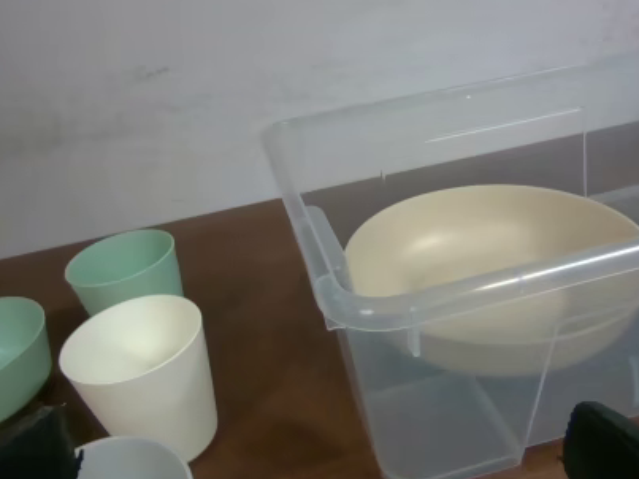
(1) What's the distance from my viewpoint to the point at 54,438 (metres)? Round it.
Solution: About 0.09 metres
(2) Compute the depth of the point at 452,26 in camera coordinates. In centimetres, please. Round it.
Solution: About 58 centimetres
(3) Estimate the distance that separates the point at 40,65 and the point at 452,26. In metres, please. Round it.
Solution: About 0.44 metres
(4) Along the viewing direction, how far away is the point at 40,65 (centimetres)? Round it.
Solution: About 52 centimetres
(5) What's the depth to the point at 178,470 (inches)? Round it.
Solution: About 8 inches
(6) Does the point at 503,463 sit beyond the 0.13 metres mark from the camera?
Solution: Yes
